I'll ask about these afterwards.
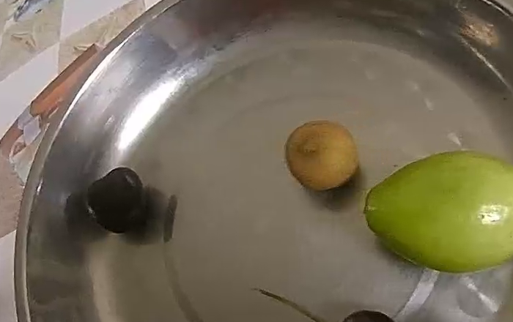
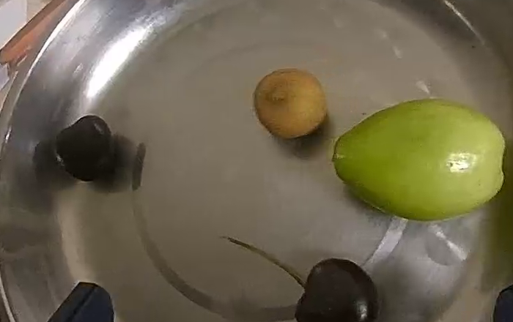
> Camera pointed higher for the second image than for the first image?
No.
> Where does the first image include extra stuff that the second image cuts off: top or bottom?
Top.
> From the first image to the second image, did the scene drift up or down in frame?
Up.
